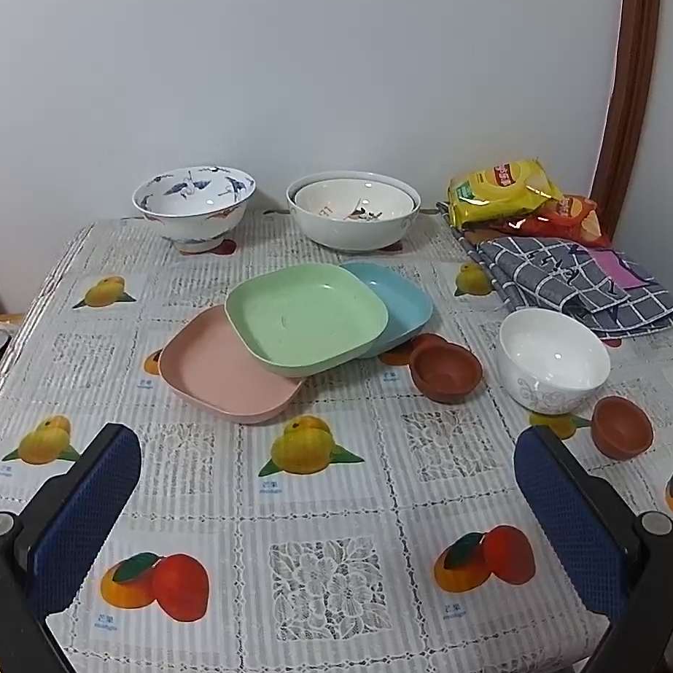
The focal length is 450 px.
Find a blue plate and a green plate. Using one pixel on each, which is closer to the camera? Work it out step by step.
Blue plate: at (410, 308), depth ≈ 51.3 cm
Green plate: at (301, 318), depth ≈ 46.2 cm
Comparison: 46.2 < 51.3
Closer to the camera: green plate
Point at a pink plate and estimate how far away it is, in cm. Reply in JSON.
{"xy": [204, 364], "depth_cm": 44.0}
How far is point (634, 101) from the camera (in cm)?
64.9
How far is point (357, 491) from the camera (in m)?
0.340
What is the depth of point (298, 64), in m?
0.625
